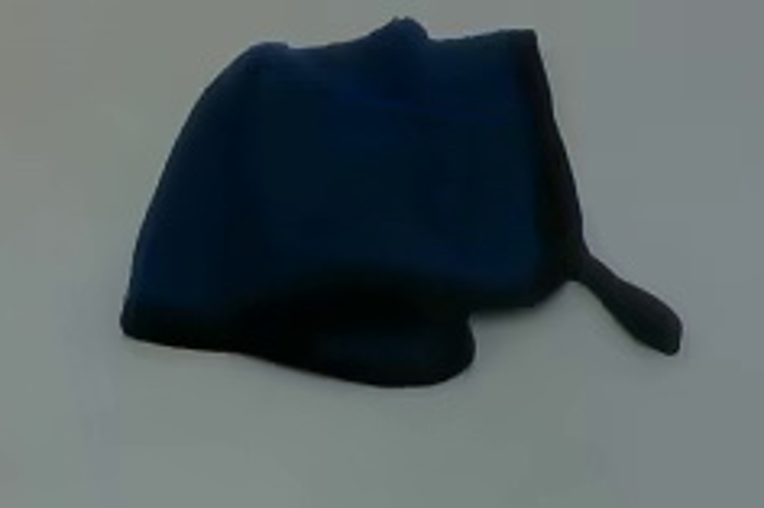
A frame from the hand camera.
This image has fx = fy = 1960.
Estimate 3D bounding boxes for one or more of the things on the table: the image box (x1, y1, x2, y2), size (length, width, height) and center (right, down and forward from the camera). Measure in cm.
1. dark blue cloth: [123, 19, 680, 385]; [15.2, 12.5, 1.8]; [-0.6, -1.4, 60.3] cm

